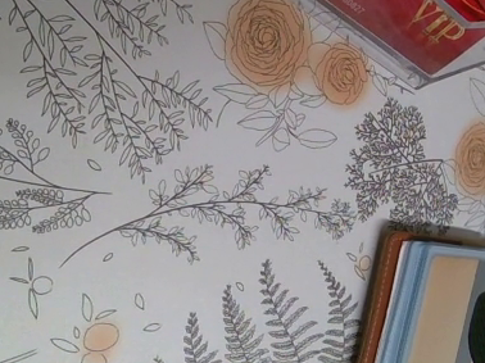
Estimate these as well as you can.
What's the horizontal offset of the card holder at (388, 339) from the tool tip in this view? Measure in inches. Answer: 3.1 to the right
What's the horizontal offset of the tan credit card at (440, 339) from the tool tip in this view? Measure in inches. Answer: 4.3 to the right
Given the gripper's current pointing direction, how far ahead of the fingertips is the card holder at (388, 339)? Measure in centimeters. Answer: 10.0
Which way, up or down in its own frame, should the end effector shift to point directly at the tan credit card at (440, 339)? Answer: down
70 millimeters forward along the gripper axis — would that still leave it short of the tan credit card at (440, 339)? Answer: yes
